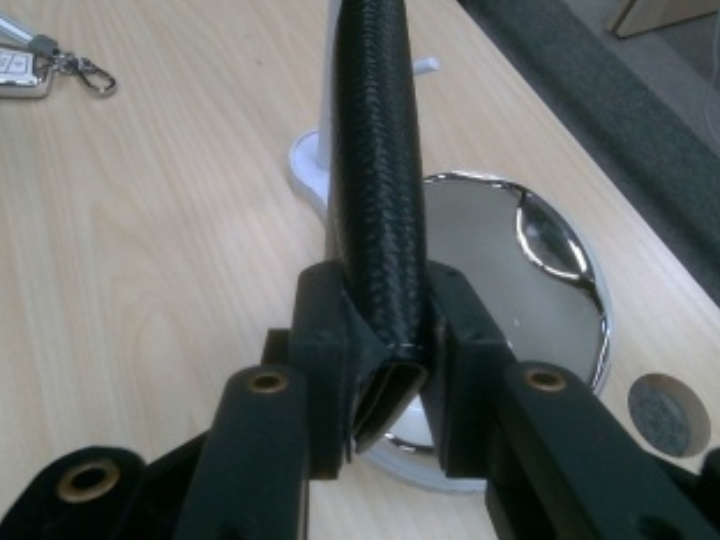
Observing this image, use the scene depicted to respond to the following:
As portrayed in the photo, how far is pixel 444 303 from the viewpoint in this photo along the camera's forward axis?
9.3 centimetres

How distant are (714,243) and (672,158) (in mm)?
281

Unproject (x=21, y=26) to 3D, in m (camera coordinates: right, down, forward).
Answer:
(-0.263, -0.190, 0.372)

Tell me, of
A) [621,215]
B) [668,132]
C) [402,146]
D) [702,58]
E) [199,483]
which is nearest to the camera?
[199,483]

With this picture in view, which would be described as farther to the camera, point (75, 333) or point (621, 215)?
point (621, 215)

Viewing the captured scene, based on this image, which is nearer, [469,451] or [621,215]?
[469,451]

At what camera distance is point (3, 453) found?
24.6cm

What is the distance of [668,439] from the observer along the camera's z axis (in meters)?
0.302

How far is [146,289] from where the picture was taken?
299mm

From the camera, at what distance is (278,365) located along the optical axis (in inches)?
3.02

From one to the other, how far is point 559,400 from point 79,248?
313mm

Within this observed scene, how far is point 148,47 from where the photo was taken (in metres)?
0.399

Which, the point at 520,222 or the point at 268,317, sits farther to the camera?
the point at 268,317

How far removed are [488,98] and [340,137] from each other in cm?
34.4

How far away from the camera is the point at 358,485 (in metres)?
0.264

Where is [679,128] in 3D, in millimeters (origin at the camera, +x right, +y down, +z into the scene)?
(936, -417, 1517)

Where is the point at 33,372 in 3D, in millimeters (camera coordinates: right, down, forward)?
(-181, 57, 267)

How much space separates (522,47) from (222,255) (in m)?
1.591

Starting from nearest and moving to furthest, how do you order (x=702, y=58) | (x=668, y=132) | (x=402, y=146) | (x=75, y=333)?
(x=402, y=146)
(x=75, y=333)
(x=668, y=132)
(x=702, y=58)

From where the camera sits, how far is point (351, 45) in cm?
12.2

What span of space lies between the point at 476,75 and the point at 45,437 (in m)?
0.408

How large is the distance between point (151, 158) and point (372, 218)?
298 mm

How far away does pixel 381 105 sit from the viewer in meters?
0.111
